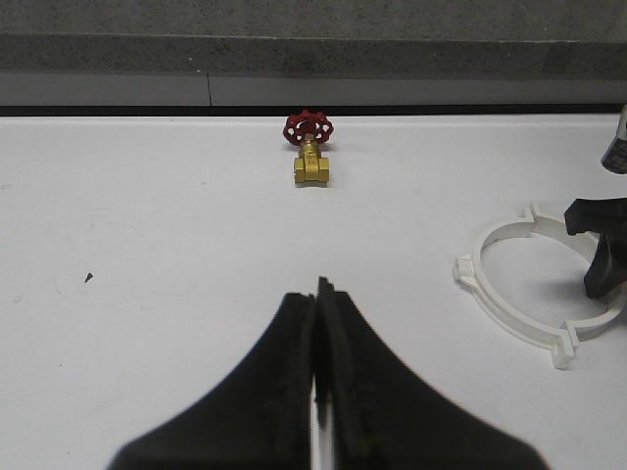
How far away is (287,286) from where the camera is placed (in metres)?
0.392

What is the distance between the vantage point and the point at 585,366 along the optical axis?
13.85 inches

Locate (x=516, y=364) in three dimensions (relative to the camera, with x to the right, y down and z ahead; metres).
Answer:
(0.146, 0.110, 0.350)

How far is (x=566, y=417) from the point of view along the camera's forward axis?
0.324 metres

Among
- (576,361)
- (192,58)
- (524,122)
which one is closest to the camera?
(576,361)

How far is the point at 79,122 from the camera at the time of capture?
53.6 centimetres

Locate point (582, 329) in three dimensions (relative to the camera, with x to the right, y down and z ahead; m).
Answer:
(0.198, 0.086, 0.359)

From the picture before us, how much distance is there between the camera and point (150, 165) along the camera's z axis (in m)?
0.491

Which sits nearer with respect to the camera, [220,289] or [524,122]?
[220,289]

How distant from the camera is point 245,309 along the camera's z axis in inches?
14.72

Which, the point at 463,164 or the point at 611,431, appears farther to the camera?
the point at 463,164

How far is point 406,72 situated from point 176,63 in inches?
9.72

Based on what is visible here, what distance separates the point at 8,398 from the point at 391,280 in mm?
285

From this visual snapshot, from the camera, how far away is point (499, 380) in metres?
0.341

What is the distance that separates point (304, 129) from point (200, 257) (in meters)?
0.177

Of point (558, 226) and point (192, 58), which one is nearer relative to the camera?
point (558, 226)

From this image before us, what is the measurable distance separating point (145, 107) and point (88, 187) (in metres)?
0.134

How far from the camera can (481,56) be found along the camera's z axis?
518 millimetres

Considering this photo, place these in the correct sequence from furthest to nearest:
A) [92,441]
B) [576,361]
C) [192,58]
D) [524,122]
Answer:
1. [524,122]
2. [192,58]
3. [576,361]
4. [92,441]

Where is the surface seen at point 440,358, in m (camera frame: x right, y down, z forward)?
(0.092, 0.106, 0.351)

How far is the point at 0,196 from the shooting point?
45.0 centimetres

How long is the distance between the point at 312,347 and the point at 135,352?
284 millimetres

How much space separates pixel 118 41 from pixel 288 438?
50.3cm
